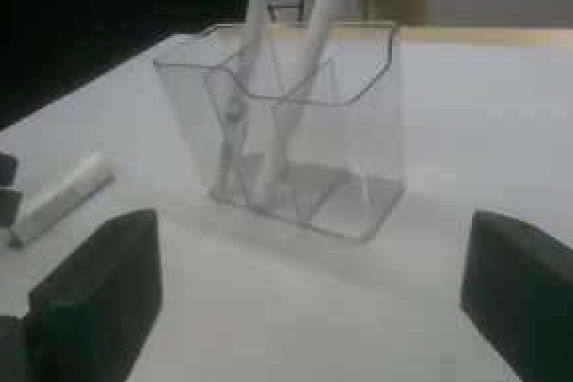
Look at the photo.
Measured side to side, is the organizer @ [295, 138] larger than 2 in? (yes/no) Yes
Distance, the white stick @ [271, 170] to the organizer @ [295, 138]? 1.3 in
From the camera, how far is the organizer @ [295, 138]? 8.7 in
